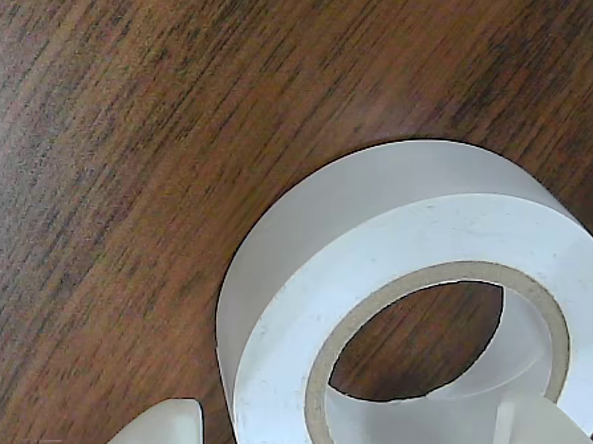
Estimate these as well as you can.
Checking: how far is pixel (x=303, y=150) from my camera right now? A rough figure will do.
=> around 11 centimeters
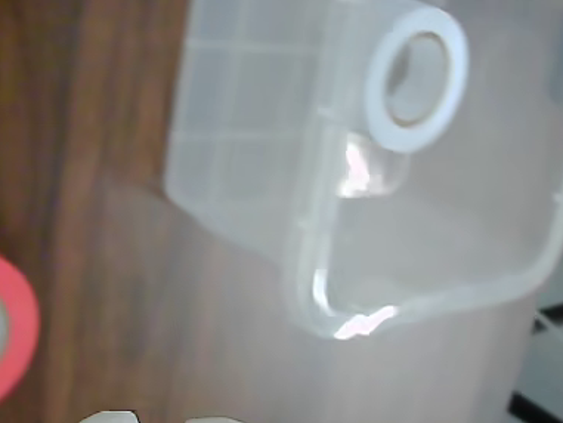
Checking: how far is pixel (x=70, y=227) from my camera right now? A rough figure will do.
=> around 19 centimeters
